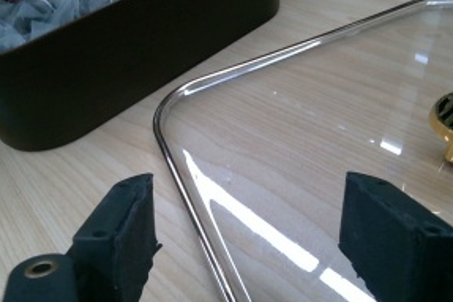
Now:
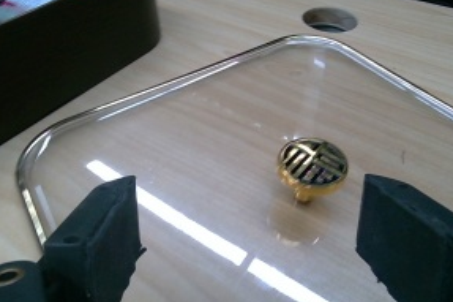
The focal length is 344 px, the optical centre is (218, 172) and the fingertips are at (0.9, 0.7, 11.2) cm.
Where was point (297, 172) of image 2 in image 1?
out of view
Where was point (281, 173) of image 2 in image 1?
[437, 126]
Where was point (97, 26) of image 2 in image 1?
out of view
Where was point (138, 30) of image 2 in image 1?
out of view
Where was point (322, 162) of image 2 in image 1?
out of view
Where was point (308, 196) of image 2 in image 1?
out of view
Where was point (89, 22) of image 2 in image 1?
out of view
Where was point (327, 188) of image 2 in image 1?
out of view
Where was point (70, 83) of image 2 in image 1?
[196, 47]
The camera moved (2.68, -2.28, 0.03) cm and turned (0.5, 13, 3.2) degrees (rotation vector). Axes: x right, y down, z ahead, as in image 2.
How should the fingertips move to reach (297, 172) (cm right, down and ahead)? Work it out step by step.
Same point in image 1: out of view, so can't triangulate
Depth ≈ 15.8 cm
Right of the camera = (x - centre x) · depth / focal length = (297 - 218) · 15.8 / 344 = 3.6 cm
Down from the camera = (y - centre y) · depth / focal length = (172 - 172) · 15.8 / 344 = 0.0 cm
Offset = (right, down, depth) - fingertips = (3.6, 0.0, 15.8) - (0.9, 0.7, 11.2) = (2.7, -0.7, 4.6) cm
Between the fingers? no
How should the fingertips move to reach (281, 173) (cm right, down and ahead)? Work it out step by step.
Same point in image 1: (437, 126)
Lens distortion: small
With the camera's turn undone = (437, 126) rotated by (-0.5, -13, -3.2) degrees = (337, 125)
Shift in x = 337 - 281 = 56 px
Pixels from centre = 337 - 218 = 119 px
Depth = (focal length · move right - pixels from centre · move ahead) / shift = (344 · 2.68 - 119 · 0.03) / 56 = (921.92 - 3.57) / 56 = 918.35 / 56 = 16.4 cm
Right of the camera = (x - centre x) · depth / focal length = (281 - 218) · 16.4 / 344 = 3.0 cm
Down from the camera = (y - centre y) · depth / focal length = (173 - 172) · 16.4 / 344 = 0.0 cm
Offset = (right, down, depth) - fingertips = (3.0, 0.0, 16.4) - (0.9, 0.7, 11.2) = (2.1, -0.7, 5.2) cm
Between the fingers? no
